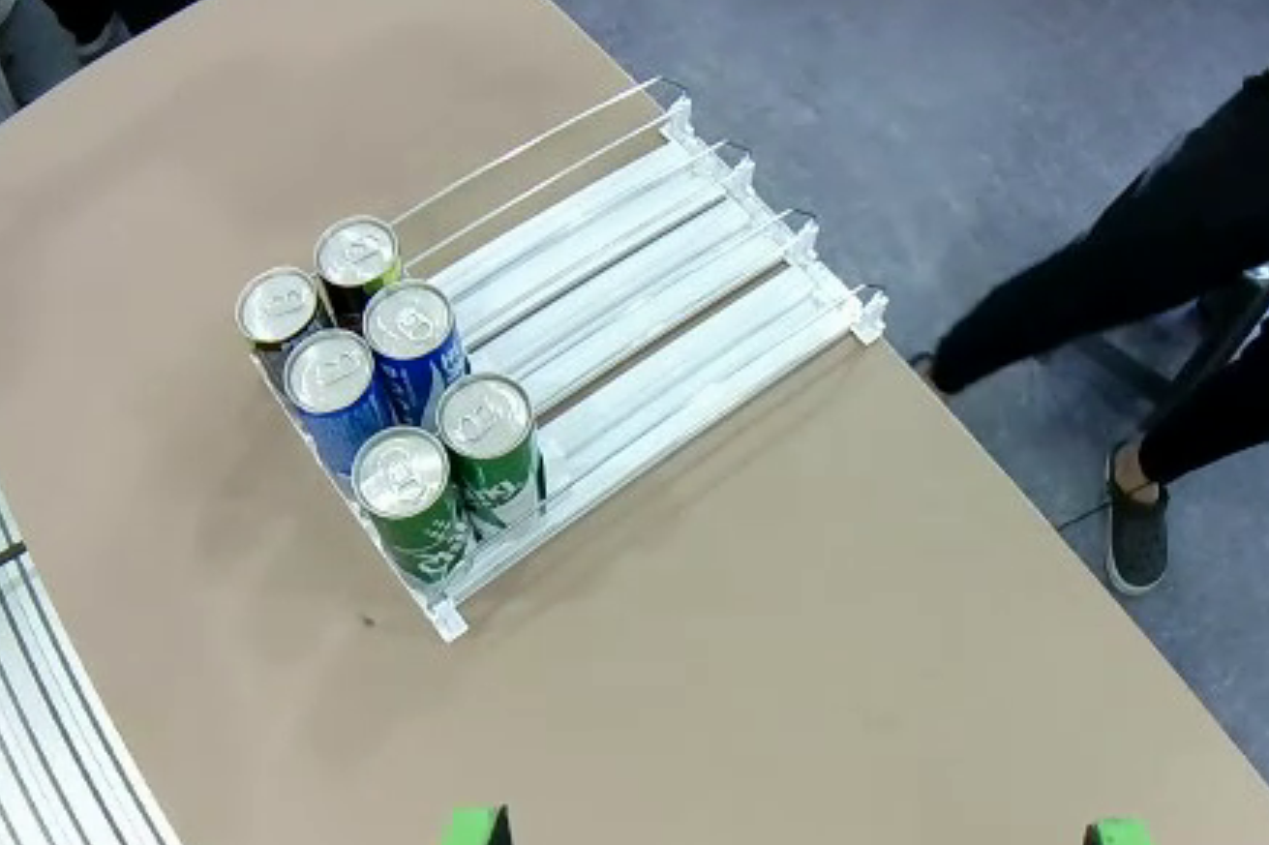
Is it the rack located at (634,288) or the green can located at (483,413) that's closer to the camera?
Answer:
the green can
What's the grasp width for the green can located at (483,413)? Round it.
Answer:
5 cm
